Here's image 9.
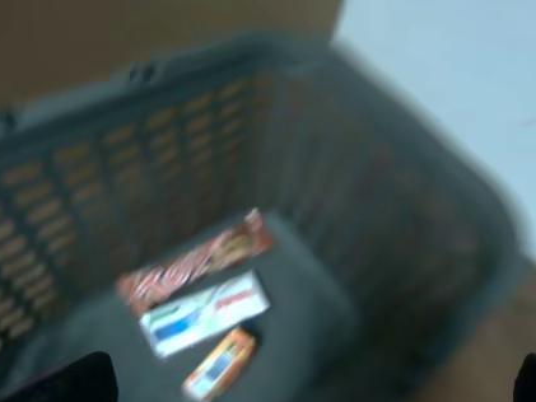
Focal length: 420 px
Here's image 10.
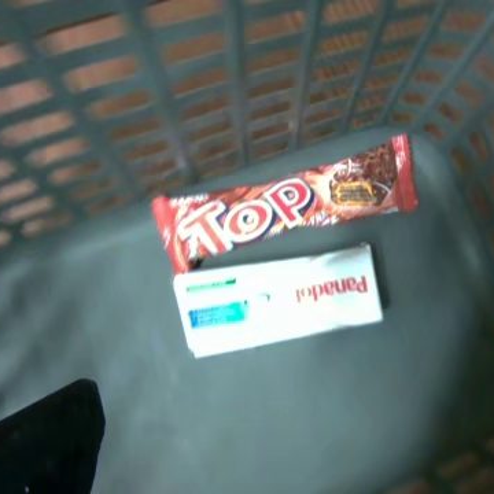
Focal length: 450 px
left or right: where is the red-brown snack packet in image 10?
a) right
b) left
a
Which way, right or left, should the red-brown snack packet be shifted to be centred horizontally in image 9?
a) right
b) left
a
